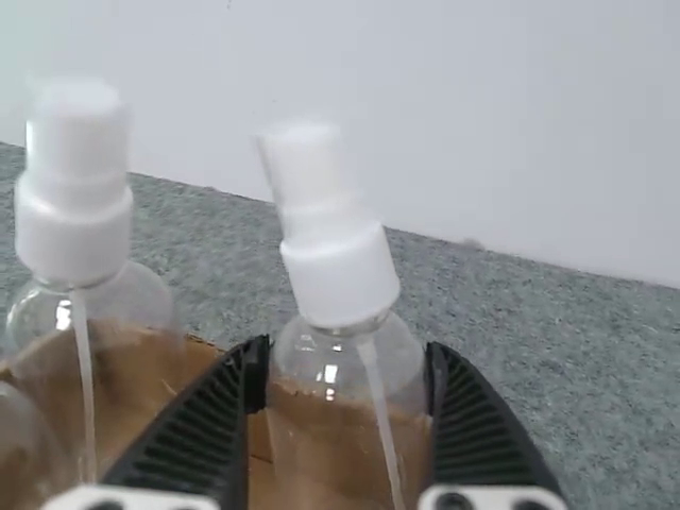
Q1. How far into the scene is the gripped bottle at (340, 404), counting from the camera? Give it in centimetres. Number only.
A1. 10.9

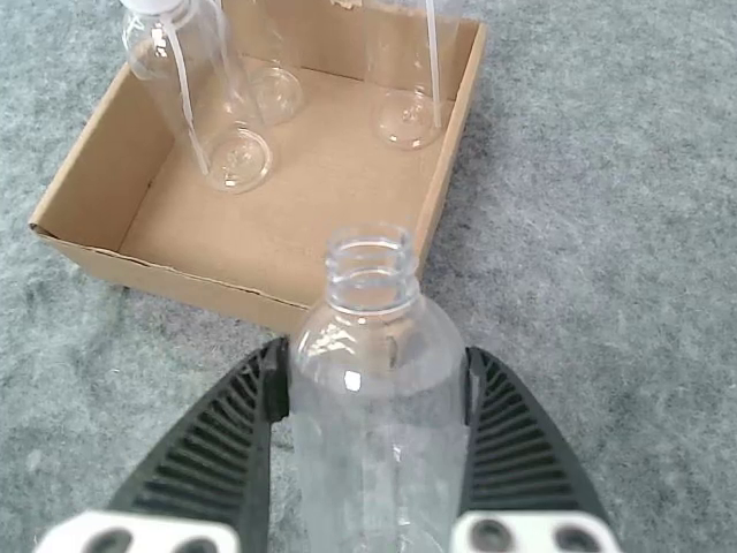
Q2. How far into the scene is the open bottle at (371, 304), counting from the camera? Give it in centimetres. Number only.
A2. 12.9

